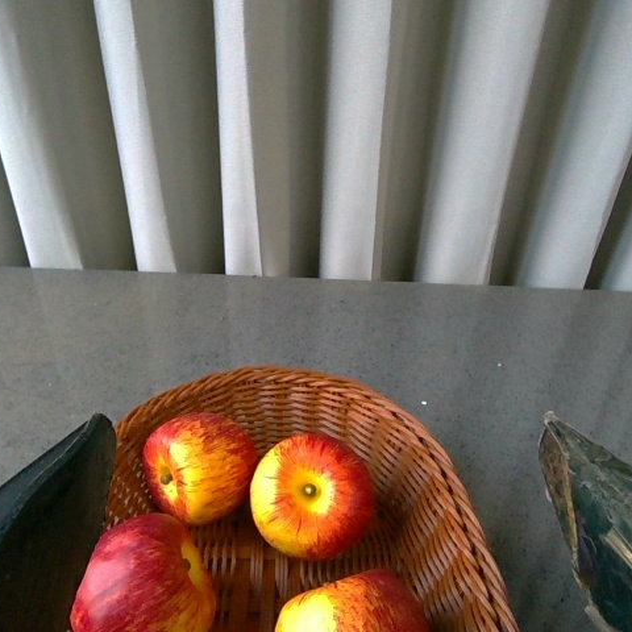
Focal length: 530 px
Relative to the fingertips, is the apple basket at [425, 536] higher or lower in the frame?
Lower.
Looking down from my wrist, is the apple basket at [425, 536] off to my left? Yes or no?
No.
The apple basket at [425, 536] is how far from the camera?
305 millimeters.
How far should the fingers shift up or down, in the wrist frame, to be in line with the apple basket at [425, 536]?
Down: 191 millimeters.
